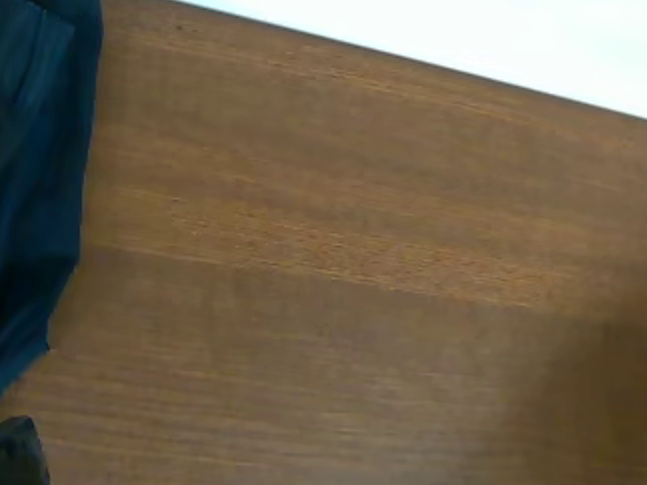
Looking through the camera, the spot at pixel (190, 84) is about 37.8 centimetres away.
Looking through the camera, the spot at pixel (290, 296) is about 37.4 centimetres away.
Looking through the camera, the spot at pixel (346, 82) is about 40.2 centimetres away.
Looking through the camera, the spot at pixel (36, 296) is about 31.5 centimetres away.
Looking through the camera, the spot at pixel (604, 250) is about 42.7 centimetres away.
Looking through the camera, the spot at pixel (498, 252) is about 40.9 centimetres away.
